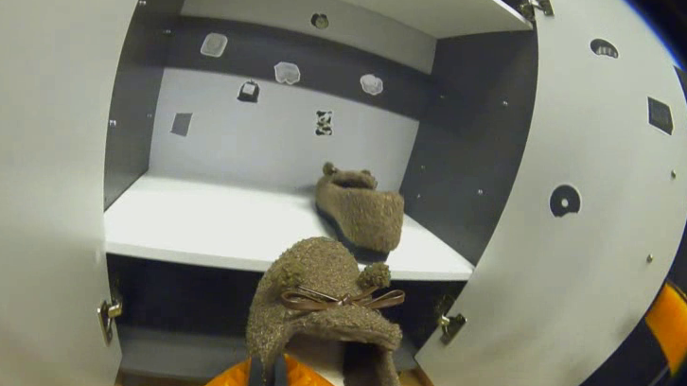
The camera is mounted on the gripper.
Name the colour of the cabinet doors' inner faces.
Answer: White or light grey
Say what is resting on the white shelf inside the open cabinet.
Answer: A fuzzy brown slipper is on the white shelf.
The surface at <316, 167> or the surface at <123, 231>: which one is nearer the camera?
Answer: The surface at <123, 231> is the nearer one.
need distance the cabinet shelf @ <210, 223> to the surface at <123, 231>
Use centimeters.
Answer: approx 10.6 cm
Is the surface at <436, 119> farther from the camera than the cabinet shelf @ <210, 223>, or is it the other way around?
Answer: The surface at <436, 119>, I'd say.
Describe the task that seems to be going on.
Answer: The gripper seems to be putting a pair of slippers into a cabinet, or taking them out.
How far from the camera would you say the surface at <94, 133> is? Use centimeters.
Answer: It's 16.9 cm away.
